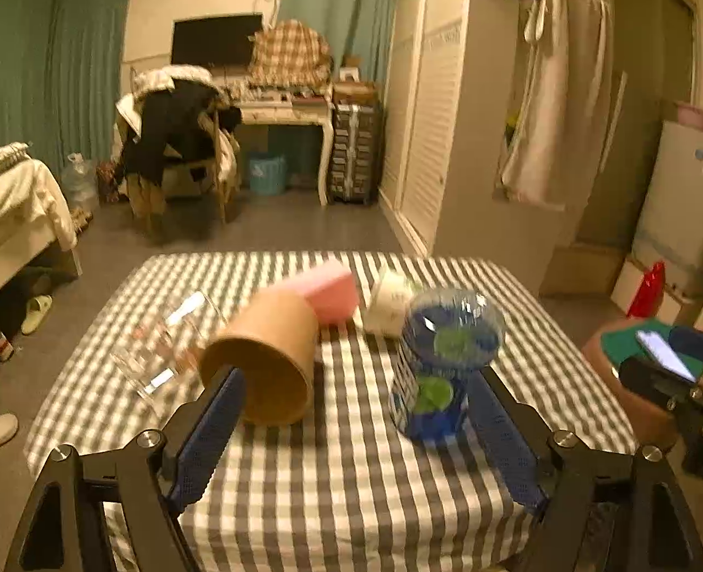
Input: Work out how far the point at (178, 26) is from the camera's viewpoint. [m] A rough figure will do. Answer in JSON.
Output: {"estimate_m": 1.8}
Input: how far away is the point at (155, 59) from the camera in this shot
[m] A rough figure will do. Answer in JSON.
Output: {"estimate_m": 1.9}
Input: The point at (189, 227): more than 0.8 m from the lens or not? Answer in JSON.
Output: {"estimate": true}
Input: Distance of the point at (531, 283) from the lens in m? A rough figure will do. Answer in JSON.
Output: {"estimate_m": 1.4}
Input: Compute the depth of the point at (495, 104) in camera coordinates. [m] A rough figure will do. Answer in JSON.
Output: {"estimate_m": 1.0}
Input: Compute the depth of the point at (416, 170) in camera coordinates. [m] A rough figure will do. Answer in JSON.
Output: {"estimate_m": 1.7}
